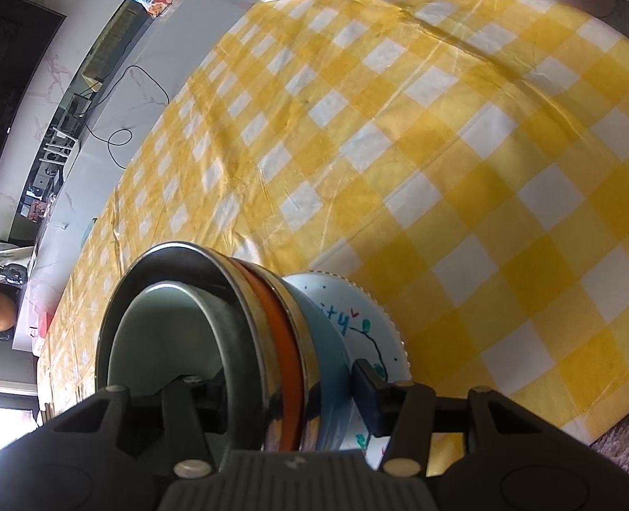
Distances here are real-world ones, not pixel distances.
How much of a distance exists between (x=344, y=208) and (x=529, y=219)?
116 mm

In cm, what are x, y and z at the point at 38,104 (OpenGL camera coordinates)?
(-126.5, 73.9, -117.3)

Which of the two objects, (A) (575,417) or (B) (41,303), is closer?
(A) (575,417)

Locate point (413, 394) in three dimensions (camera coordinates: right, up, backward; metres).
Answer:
(0.027, -0.037, -0.089)

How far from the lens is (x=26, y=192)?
144.6 centimetres

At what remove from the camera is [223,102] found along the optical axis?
1.182 ft

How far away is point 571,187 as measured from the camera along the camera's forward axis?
143mm

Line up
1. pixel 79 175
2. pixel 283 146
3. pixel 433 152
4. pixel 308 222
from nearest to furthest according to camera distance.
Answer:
pixel 433 152, pixel 308 222, pixel 283 146, pixel 79 175

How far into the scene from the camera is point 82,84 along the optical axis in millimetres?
1261

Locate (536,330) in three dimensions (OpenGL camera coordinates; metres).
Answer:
(0.105, -0.033, -0.141)

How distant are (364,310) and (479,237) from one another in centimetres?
7.1

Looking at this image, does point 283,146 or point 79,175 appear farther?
point 79,175

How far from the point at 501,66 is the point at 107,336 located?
0.27m

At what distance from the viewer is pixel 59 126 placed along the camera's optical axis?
1.30m

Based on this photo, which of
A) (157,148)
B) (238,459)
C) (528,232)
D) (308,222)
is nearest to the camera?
(238,459)

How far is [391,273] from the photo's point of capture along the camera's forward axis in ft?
0.64

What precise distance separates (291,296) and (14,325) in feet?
8.62

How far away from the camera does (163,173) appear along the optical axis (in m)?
0.41

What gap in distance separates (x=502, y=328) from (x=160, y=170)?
0.41 meters

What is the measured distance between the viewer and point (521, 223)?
0.16 metres

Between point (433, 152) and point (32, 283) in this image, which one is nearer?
point (433, 152)

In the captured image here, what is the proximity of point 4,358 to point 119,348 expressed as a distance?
9.198 feet

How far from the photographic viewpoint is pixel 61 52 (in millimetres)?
1074
